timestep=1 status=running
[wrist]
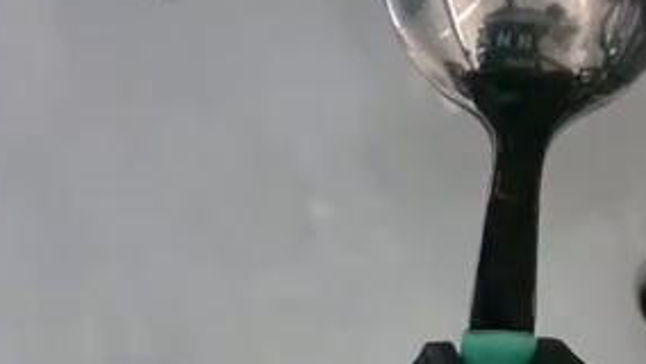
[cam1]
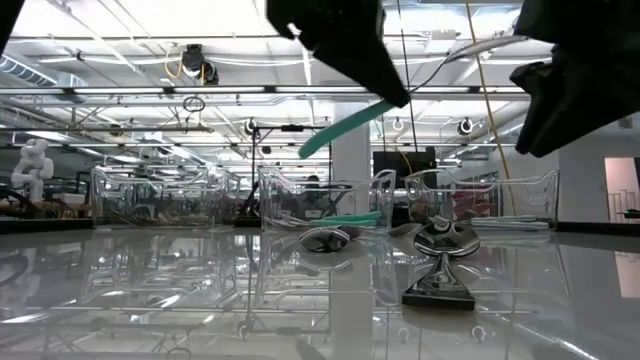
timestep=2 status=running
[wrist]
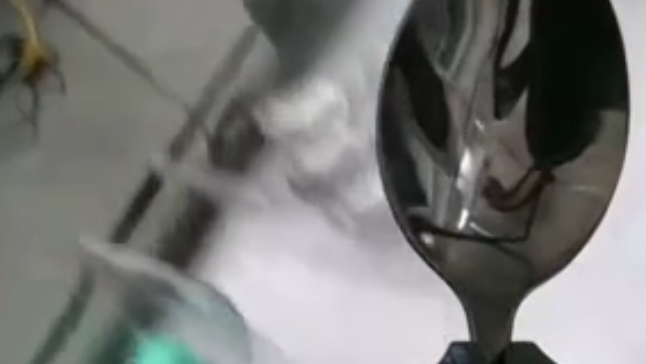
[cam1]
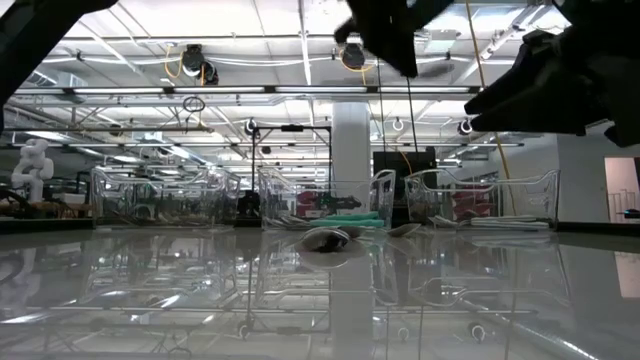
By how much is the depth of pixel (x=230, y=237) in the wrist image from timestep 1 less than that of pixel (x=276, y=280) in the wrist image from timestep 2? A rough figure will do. 123 mm.
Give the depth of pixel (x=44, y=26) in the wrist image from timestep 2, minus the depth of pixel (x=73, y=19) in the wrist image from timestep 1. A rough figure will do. 2231 mm.
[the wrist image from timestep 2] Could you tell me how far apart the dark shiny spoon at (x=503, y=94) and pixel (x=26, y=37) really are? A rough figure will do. 2646 mm.
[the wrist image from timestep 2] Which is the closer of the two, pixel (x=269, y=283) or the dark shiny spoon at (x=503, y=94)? The dark shiny spoon at (x=503, y=94).
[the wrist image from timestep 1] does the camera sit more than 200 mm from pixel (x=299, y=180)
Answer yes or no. Yes.
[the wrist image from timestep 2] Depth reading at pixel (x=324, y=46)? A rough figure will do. 474 mm.
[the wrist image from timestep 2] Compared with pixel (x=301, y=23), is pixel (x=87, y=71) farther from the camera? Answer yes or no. Yes.
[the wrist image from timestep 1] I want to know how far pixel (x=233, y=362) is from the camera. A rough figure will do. 266 mm.
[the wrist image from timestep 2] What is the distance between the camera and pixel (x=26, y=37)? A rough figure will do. 2534 mm.
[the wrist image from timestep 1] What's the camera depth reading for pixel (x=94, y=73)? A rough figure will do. 349 mm.
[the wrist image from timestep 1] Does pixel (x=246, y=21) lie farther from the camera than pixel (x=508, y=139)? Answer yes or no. Yes.
